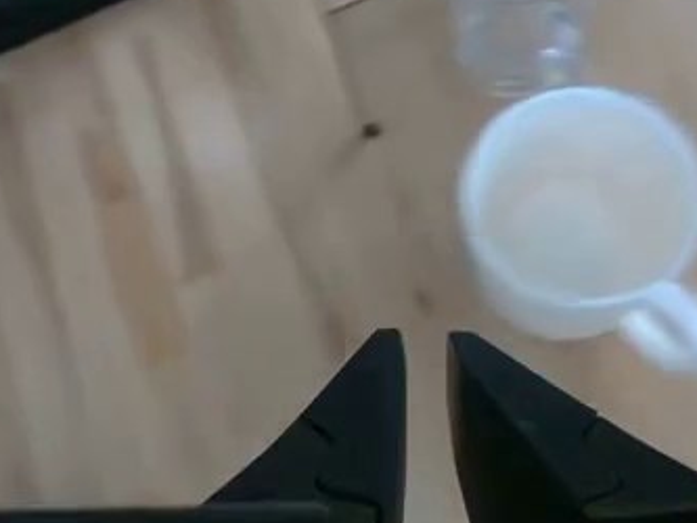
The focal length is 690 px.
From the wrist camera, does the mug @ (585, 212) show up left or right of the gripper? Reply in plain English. Relative to the gripper, the mug @ (585, 212) is on the right.
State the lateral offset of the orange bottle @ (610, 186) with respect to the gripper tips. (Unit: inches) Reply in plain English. I can't answer that: there isn't an orange bottle in the photo.
